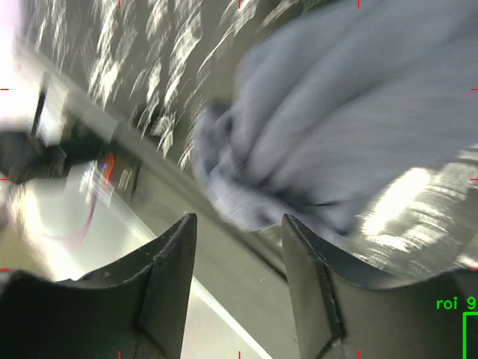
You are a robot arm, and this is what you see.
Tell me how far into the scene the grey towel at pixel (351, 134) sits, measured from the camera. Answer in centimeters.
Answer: 24.0 cm
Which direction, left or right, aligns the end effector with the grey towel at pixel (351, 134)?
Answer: right
